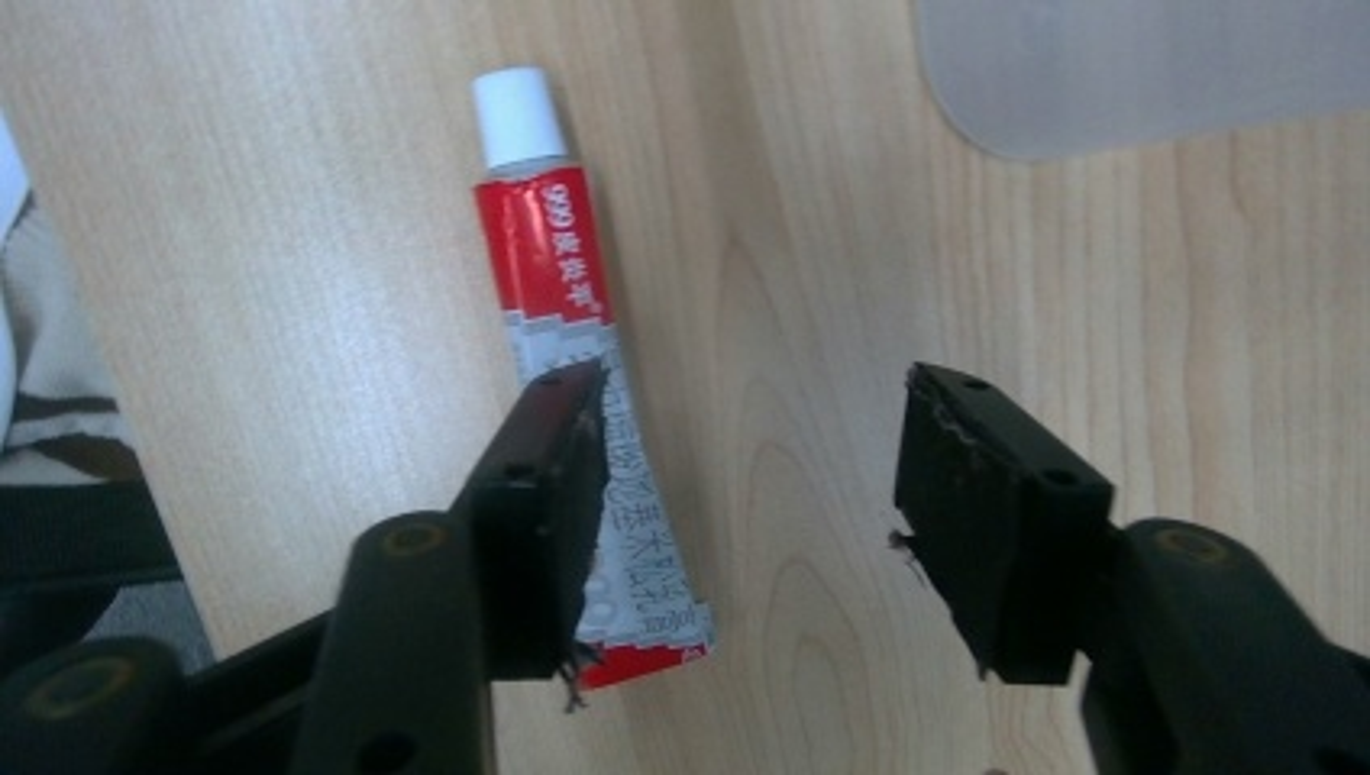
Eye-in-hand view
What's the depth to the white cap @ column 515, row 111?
Depth: 12 cm.

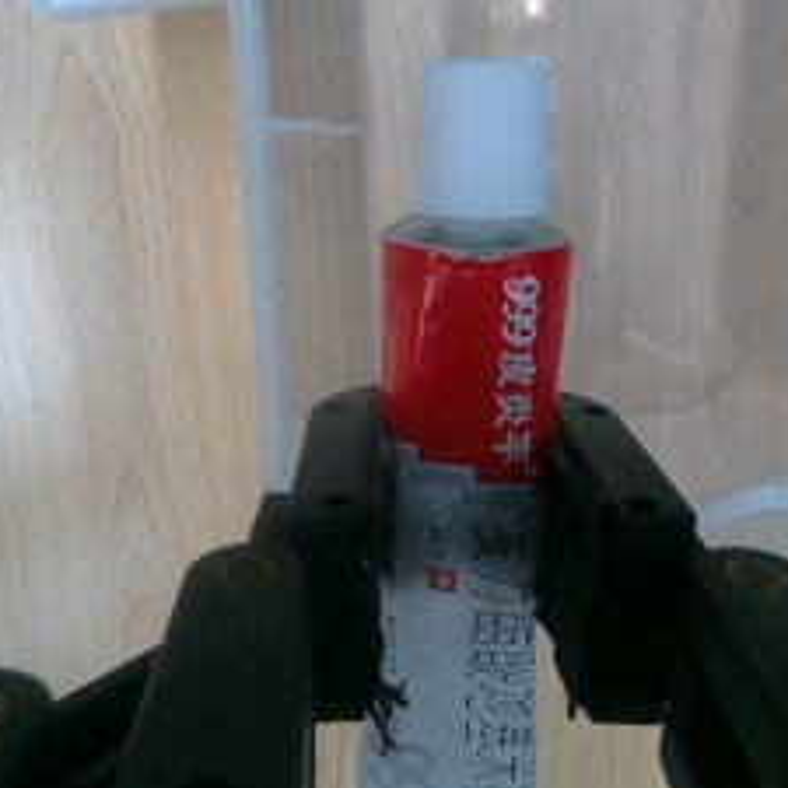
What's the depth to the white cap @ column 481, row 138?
Depth: 8 cm.

